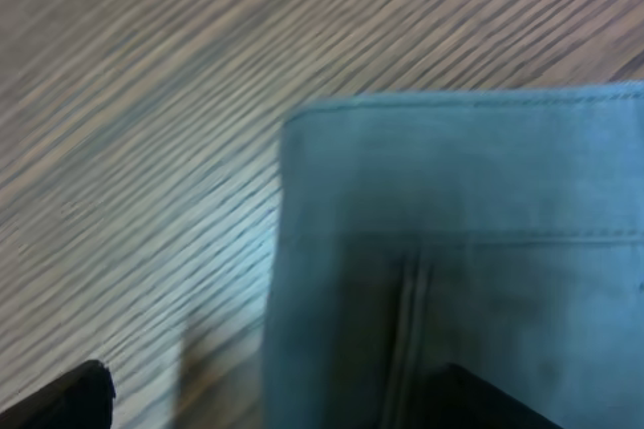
<question>how far ahead of the gripper tips is the grey cloth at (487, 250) along its axis</question>
<answer>2.9 cm</answer>
<question>Tell me the horizontal and vertical moves to align the end effector with the waistband.
A: 7.8 cm to the left, 3.9 cm up B: 7.8 cm to the left, 3.9 cm down C: 7.8 cm to the right, 3.9 cm down D: 7.8 cm to the right, 3.9 cm up</question>
<answer>D</answer>
<question>I need to line up with the grey cloth. How far sideways?
A: 5.8 cm to the right B: 5.8 cm to the left</question>
<answer>A</answer>
<question>Would the waistband remain out ahead of the end effector after it moves 2 cm forward?
A: No B: Yes</question>
<answer>B</answer>
